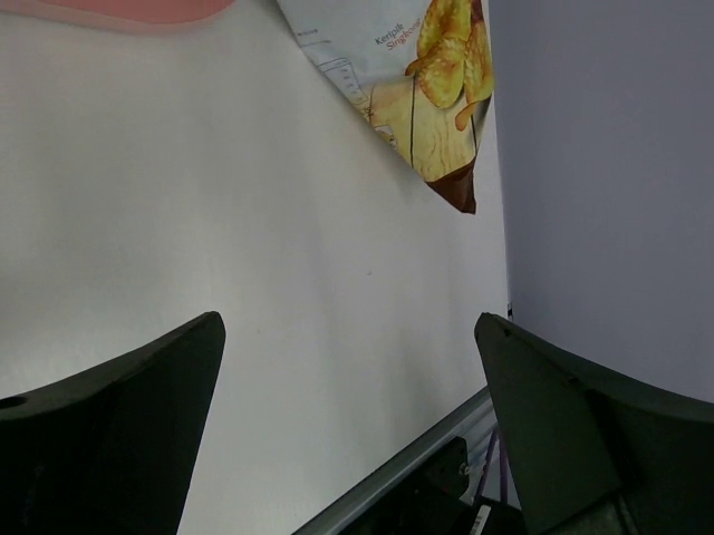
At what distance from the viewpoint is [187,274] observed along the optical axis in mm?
272

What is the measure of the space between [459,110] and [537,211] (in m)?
0.302

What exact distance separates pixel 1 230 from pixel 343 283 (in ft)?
0.735

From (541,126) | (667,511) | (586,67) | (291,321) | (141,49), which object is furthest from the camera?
(541,126)

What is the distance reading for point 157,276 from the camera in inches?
10.22

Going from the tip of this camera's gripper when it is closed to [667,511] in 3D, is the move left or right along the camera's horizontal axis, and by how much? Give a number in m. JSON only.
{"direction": "right", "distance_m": 0.048}

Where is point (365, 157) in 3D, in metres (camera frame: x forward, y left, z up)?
(0.373, -0.006, 0.098)

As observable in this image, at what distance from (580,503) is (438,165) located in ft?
0.962

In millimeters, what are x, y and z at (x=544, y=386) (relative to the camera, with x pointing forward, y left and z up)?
(100, -43, -27)

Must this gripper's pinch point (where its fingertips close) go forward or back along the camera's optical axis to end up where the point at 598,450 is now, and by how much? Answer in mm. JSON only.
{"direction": "back", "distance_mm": 71}

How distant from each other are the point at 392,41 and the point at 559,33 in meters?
0.324

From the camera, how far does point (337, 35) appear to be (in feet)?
0.958

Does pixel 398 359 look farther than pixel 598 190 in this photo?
No

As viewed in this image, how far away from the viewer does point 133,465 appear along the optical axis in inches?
3.48

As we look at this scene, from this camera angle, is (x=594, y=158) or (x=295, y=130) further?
(x=594, y=158)

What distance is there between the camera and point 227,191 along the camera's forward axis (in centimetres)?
28.7

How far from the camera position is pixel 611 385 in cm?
8.7

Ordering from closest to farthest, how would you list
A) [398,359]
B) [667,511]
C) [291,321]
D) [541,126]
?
[667,511]
[291,321]
[398,359]
[541,126]

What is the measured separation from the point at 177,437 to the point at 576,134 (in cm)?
55.5

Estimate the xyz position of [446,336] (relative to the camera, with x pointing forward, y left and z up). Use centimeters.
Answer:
(47.2, -9.6, -7.0)

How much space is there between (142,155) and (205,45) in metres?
0.084

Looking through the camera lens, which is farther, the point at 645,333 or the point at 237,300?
the point at 645,333

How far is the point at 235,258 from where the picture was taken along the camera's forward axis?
0.294 meters

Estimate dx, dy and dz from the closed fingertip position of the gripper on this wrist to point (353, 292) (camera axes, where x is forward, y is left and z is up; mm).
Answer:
(222, 3, 1)

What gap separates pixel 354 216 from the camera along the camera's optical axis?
36.7 cm

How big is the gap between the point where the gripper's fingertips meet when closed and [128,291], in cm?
16.4

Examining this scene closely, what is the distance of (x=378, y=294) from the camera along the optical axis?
1.291ft
